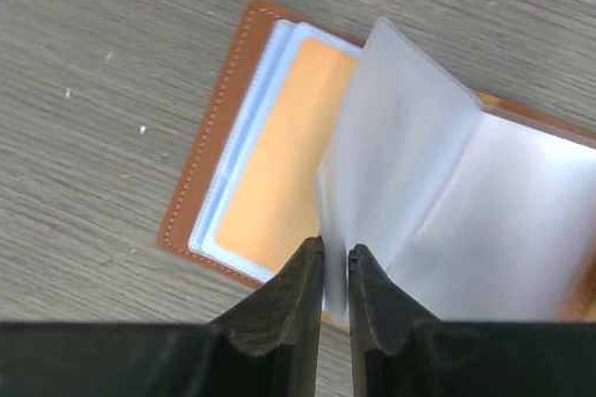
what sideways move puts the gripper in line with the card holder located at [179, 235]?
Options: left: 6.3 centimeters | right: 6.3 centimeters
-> left: 6.3 centimeters
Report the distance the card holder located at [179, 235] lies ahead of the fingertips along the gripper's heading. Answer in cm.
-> 2.4 centimeters
